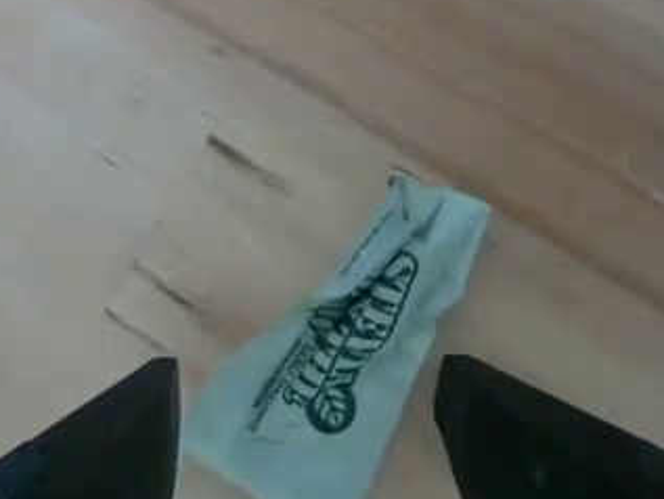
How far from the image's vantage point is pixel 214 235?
0.111 m

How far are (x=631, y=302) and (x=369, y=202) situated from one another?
0.129 ft

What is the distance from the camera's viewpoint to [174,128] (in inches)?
4.41

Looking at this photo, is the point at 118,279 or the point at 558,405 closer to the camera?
the point at 558,405

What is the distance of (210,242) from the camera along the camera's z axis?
0.111 m

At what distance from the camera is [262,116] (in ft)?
0.358

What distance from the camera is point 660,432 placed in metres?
0.099

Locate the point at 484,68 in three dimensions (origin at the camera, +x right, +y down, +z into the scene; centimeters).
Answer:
(2.2, -2.6, 10.3)

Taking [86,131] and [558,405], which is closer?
[558,405]

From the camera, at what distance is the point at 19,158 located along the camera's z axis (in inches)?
4.64

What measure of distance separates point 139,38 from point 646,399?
9.6cm

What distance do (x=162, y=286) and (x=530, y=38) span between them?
69 mm

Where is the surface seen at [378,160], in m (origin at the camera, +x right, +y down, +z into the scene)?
(0.007, -0.014, 0.106)

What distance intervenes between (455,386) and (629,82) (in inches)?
1.92

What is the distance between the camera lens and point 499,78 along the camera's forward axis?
0.102 m

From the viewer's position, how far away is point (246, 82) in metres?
0.109

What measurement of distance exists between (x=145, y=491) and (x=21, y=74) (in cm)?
7.9

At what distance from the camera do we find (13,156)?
0.387 feet

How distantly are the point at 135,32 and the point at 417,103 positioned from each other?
49mm

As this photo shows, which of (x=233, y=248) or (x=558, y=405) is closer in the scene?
(x=558, y=405)

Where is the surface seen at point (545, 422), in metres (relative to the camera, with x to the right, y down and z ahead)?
(0.025, 0.020, 0.082)
